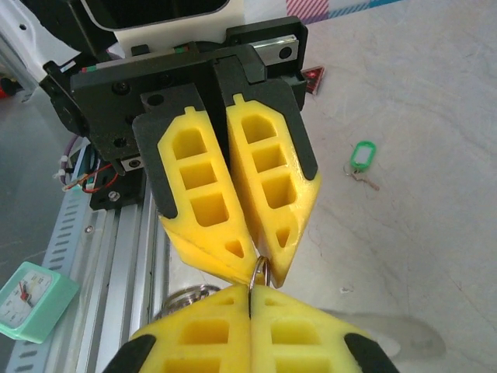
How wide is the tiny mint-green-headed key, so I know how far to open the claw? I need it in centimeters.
My estimate is 2.4 centimetres.
